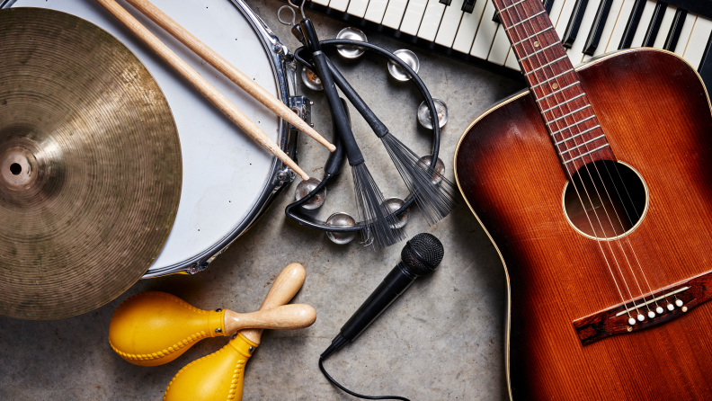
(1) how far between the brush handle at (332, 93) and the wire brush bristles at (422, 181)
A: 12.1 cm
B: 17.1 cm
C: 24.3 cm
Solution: B: 17.1 cm
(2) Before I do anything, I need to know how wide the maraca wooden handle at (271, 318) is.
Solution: 2.4 cm
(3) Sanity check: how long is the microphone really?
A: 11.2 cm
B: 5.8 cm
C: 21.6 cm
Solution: C: 21.6 cm
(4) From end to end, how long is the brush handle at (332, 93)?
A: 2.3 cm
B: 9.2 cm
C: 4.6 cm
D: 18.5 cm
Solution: D: 18.5 cm
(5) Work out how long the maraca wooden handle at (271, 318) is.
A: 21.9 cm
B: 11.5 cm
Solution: B: 11.5 cm
